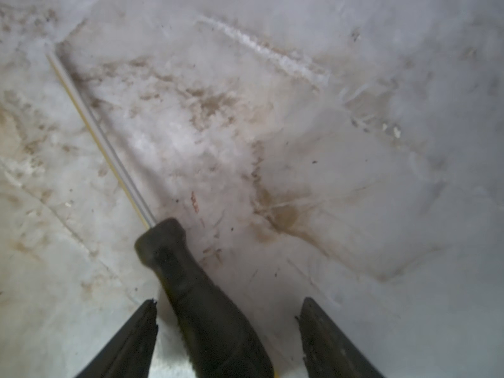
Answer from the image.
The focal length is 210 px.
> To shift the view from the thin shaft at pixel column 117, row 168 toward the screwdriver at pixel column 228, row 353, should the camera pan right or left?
Right.
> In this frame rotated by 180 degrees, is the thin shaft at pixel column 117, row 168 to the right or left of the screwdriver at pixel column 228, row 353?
Right.
